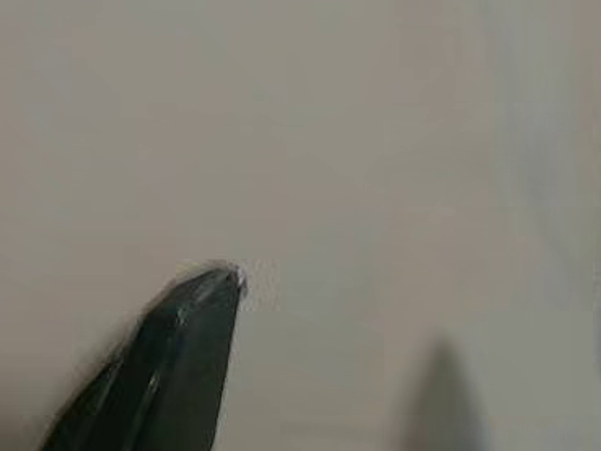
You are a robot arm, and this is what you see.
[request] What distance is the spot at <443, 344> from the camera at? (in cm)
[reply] 15.0 cm
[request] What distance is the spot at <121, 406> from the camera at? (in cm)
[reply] 7.6 cm
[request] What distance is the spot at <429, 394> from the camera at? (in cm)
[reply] 14.2 cm
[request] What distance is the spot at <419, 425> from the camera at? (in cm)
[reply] 13.8 cm
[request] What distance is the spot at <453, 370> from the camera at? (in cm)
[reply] 14.7 cm
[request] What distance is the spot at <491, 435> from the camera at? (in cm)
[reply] 14.0 cm
